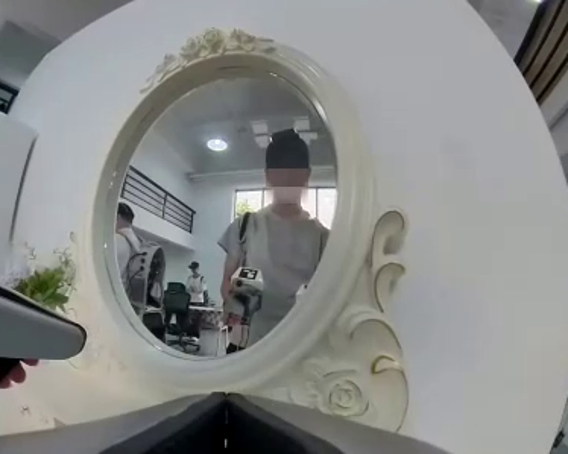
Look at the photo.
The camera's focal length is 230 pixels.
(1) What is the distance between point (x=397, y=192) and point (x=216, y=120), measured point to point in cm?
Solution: 34 centimeters
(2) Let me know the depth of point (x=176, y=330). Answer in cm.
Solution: 32 centimeters
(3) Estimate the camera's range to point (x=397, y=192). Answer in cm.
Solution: 30 centimeters
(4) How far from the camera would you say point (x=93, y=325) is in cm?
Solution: 32 centimeters
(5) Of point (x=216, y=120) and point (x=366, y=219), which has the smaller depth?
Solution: Point (x=366, y=219)
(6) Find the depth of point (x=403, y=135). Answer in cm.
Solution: 32 centimeters
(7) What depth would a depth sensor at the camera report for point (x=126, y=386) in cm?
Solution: 28 centimeters
